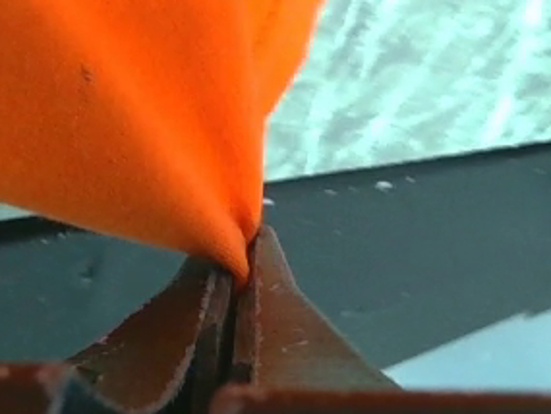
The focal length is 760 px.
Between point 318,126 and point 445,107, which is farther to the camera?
point 445,107

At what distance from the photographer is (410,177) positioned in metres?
0.27

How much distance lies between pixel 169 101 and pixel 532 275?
11.80 inches

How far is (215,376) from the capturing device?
8.0 cm

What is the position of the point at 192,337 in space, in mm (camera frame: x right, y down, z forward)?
(-10, 15, 90)

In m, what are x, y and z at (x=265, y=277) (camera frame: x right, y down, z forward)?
(-0.001, 0.010, 0.112)

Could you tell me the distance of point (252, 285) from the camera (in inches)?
4.26

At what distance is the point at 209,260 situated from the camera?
121mm

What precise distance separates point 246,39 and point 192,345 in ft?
0.33

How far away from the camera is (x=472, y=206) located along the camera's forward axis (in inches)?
12.32

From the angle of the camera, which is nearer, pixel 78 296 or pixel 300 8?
pixel 300 8

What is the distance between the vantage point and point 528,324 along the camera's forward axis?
0.46m

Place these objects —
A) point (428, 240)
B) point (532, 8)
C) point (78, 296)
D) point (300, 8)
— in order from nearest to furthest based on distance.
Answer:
point (300, 8) < point (78, 296) < point (532, 8) < point (428, 240)

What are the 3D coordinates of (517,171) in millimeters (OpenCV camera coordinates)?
(102, -15, 318)

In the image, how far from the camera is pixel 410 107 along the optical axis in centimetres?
24.5

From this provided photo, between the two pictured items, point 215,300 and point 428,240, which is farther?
point 428,240

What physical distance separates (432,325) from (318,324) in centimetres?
28.5

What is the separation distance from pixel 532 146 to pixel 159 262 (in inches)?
7.07

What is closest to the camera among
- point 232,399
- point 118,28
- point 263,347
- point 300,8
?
point 232,399

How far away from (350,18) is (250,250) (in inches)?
3.86

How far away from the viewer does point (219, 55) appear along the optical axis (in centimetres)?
16.6

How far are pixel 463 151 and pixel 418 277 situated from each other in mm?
66

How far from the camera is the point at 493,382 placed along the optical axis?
48.7 cm
